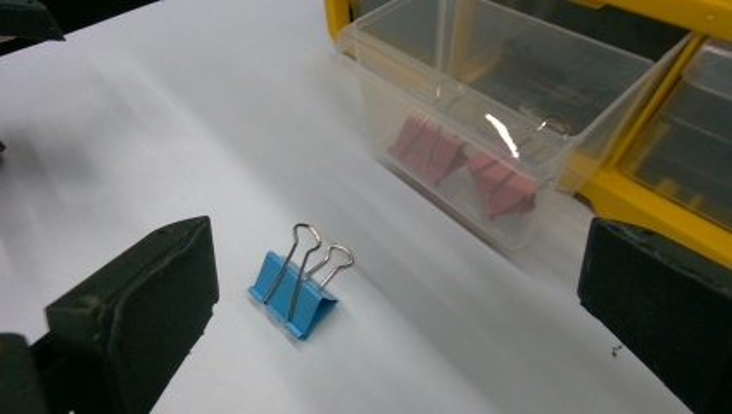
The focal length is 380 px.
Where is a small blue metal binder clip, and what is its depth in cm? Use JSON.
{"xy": [297, 301], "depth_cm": 18.8}
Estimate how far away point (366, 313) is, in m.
0.198
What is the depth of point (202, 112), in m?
0.312
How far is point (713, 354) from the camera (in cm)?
6.1
